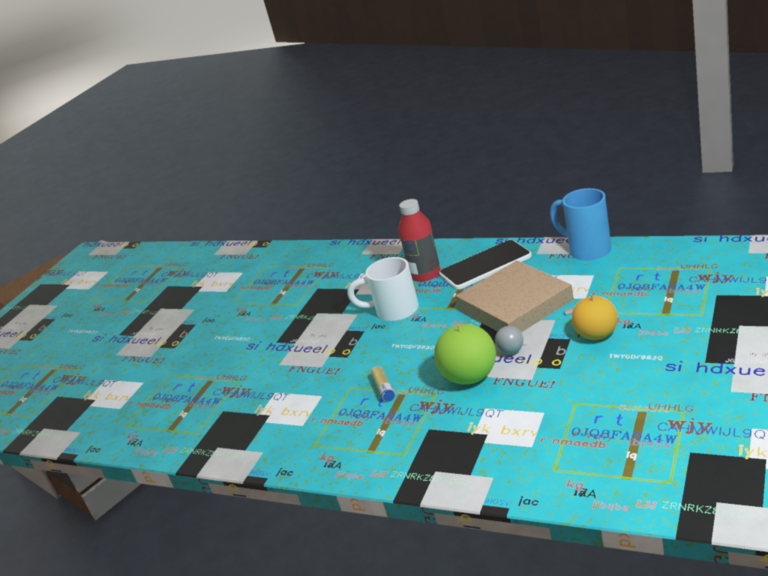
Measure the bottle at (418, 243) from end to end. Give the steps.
Real size ≈ 14.0 cm
Edges: (407, 199), (427, 280)
Apparent size = sqrt((427 - 407)^2 + (280 - 199)^2) = 83 px
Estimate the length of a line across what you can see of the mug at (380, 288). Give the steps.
Real size ≈ 9.5 cm
Edges: (374, 263), (388, 320)
Apparent size = sqrt((388 - 374)^2 + (320 - 263)^2) = 59 px
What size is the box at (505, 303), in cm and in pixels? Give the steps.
Real size ≈ 13.4 cm
Edges: (478, 320), (553, 276)
Apparent size = sqrt((553 - 478)^2 + (320 - 276)^2) = 87 px
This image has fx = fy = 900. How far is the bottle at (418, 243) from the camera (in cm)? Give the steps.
Depth = focal length * real size / apparent size = 900 * 14.0 / 83 = 151.8 cm
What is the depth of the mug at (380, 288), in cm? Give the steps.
Depth = focal length * real size / apparent size = 900 * 9.5 / 59 = 144.9 cm
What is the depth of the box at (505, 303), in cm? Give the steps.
Depth = focal length * real size / apparent size = 900 * 13.4 / 87 = 138.6 cm
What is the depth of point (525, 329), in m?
1.32
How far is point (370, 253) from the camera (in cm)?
163.0
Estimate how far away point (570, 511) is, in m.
1.01
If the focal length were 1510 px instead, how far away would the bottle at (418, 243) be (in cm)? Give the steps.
Depth = focal length * real size / apparent size = 1510 * 14.0 / 83 = 254.7 cm
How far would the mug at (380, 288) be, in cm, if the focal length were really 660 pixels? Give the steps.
Depth = focal length * real size / apparent size = 660 * 9.5 / 59 = 106.3 cm
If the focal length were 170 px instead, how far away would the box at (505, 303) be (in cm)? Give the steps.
Depth = focal length * real size / apparent size = 170 * 13.4 / 87 = 26.2 cm
